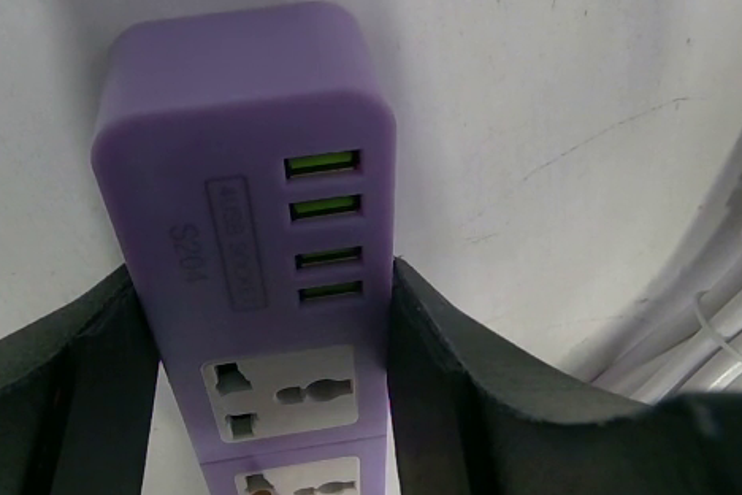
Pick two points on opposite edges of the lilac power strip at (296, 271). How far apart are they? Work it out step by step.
True size ≈ 4.5 cm
Endpoints: (138, 291), (390, 260)
Apparent size = √((390 − 138)² + (291 − 260)²) = 254 px
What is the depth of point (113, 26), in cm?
11.0
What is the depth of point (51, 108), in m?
0.118
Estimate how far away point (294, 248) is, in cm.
10.7
